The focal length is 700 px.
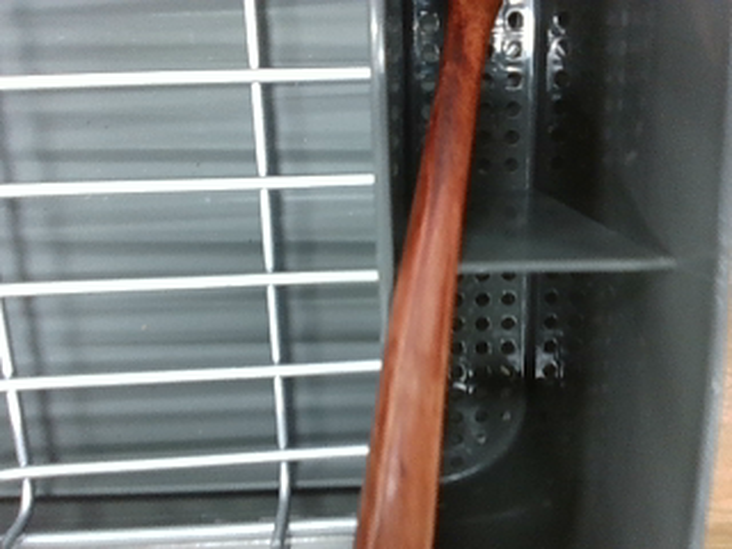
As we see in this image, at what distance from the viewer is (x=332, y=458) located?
0.246m

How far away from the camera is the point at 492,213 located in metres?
0.167

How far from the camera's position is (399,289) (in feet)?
0.359

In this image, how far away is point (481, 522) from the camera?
20.9cm

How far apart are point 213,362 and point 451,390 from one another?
0.082 metres

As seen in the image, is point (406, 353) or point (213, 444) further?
point (213, 444)

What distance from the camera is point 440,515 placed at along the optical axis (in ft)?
0.717

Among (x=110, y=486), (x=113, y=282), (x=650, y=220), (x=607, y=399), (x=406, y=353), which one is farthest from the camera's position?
(x=110, y=486)

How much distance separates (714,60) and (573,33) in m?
0.074

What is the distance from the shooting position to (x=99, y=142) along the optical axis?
22.0 cm

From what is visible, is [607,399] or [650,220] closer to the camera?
[650,220]

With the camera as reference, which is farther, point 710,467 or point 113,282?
point 113,282

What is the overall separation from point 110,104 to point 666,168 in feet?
0.544

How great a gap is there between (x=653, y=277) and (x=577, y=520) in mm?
78

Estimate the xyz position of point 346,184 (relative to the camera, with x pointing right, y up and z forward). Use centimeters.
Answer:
(-0.9, 2.7, 21.1)

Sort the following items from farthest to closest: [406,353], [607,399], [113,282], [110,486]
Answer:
1. [110,486]
2. [113,282]
3. [607,399]
4. [406,353]

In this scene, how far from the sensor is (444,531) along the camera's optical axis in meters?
0.211

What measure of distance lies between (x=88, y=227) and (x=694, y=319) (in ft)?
0.605

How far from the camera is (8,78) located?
7.76 inches

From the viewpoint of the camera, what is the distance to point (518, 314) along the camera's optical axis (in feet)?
0.717

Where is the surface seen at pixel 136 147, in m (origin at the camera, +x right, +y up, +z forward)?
(-0.076, 0.039, 0.220)

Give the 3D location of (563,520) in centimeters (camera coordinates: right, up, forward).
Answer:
(4.9, -6.5, 18.4)

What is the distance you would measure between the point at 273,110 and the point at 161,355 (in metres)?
0.091
